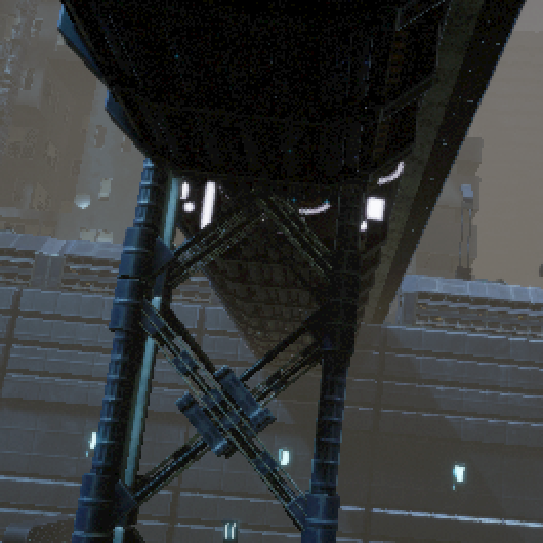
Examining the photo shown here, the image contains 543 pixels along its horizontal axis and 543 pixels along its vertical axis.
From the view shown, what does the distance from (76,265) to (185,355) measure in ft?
53.6

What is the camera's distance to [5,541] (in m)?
17.0

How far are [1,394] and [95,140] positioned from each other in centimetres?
2011

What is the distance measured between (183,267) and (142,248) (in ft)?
3.74

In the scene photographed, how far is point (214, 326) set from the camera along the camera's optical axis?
22.0 meters

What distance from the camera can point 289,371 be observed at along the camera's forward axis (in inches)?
351

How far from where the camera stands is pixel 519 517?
1976 centimetres

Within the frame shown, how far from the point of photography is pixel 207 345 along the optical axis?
71.6 feet

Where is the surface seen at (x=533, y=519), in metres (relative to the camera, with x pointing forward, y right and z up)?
(19.70, 8.55, -8.11)

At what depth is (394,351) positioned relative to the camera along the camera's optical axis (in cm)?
2149

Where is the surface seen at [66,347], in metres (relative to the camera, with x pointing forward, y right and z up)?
(22.32, -6.47, -2.61)

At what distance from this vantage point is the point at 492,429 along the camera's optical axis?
20.3m

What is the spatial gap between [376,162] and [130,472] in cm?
493

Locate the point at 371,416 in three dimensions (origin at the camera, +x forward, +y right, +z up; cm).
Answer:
(2070, 334, -480)

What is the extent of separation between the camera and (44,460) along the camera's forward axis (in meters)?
21.3

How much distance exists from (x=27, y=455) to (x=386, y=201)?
623 inches

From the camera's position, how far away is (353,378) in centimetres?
2120

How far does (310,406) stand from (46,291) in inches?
372
